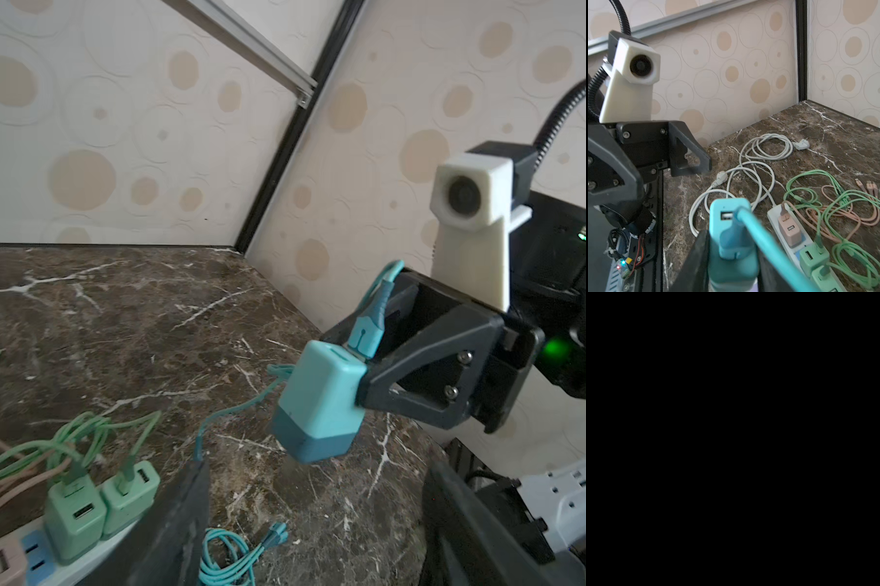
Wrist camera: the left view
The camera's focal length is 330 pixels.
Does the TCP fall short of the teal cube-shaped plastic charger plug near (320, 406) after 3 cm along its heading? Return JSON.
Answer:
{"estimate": true}
